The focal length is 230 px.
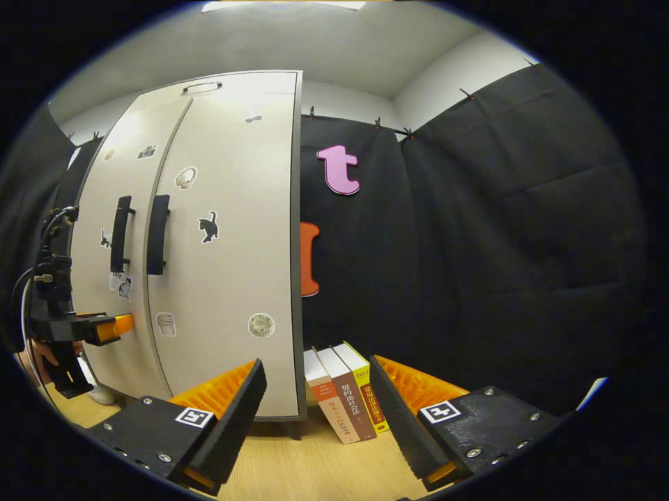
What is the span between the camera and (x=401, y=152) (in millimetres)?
1095

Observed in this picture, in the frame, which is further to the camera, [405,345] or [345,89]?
[345,89]

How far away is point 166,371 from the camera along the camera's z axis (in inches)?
10.01

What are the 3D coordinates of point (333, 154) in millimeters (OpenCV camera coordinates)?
(4, -517, 967)

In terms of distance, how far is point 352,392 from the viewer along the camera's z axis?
33.8 cm

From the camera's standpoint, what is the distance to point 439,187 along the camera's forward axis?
0.931 m

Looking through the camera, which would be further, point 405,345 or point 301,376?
point 405,345

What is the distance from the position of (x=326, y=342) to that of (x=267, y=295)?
606 millimetres

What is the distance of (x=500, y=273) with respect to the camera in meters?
0.649

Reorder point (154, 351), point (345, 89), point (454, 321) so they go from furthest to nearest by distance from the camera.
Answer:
point (345, 89) → point (454, 321) → point (154, 351)

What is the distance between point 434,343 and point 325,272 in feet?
2.027

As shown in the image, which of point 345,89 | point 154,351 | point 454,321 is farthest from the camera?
point 345,89

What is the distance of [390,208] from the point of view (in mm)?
992

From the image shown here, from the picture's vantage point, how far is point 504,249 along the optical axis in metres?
0.642

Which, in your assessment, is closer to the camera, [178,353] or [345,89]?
[178,353]

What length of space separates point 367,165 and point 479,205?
1.845ft

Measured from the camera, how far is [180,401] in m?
0.067

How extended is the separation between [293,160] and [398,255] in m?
0.713

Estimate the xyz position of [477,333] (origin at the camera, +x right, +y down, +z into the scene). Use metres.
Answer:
(0.566, 0.357, 0.685)

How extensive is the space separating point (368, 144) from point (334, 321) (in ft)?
3.267

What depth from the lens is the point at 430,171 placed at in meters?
0.983

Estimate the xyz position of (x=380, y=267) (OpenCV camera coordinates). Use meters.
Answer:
(0.197, 0.081, 0.929)

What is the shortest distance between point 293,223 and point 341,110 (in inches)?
57.11
